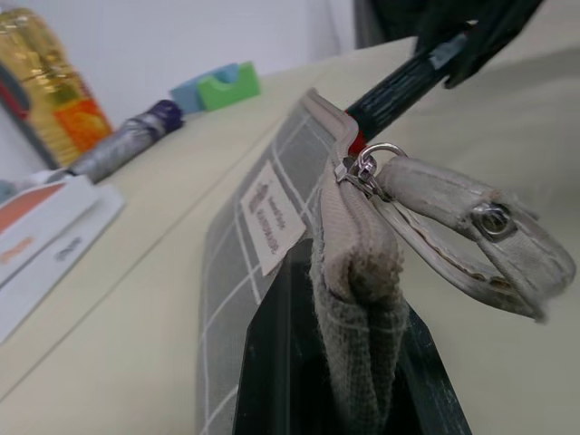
Please determine whether the spot at 278,254 is closer to the camera than the spot at 105,225. (Y/N)
Y

How far does the camera sit from the spot at 68,160?
534 millimetres

How far away does the spot at 47,373 sit from the point where this was shot?
201 millimetres

what is distance of the spot at 35,388 to the camera
194 millimetres

Straight-line distance, the spot at 105,225 to the spot at 278,254?
275 millimetres

How far is the spot at 17,113 from me, looking through this camera?
557 millimetres

Find out if the spot at 279,166 is farther than 200 millimetres from the camera
(Y/N)
N

Please determine how far apart the spot at 17,113 and the spot at 279,166 are.
594 millimetres

